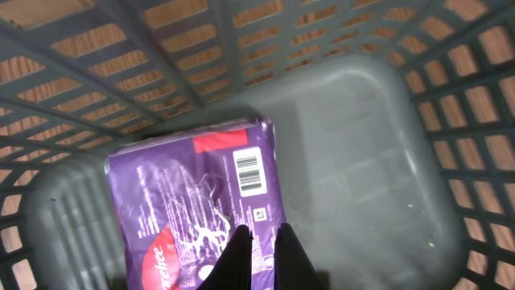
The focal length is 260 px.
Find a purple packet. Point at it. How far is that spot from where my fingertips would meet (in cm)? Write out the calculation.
Where the fingertips would meet: pixel (256, 238), depth ~ 9.5 cm
Purple packet: pixel (194, 181), depth ~ 18.2 cm
Forward = object depth - fingertip depth = 18.2 - 9.5 = 8.7 cm
Right of the fingertips ~ -4.4 cm
Down from the fingertips ~ -0.9 cm
Distance = sqrt(forward**2 + right**2 + down**2) = sqrt(8.7**2 + (-4.4)**2 + (-0.9)**2) = 9.8 cm
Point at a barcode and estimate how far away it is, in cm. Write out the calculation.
Location: (247, 156)
Opposite edges: (246, 149), (254, 194)
Size in the image = sqrt((254 - 246)**2 + (194 - 149)**2) = 46 px
Actual size ~ 3.2 cm
Depth = focal length * actual size / size in the image = 260 * 3.2 / 46 = 18.1 cm
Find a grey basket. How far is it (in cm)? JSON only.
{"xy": [401, 241], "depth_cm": 24.5}
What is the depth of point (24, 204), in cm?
22.6
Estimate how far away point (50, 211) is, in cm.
23.9
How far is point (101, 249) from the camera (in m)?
0.239
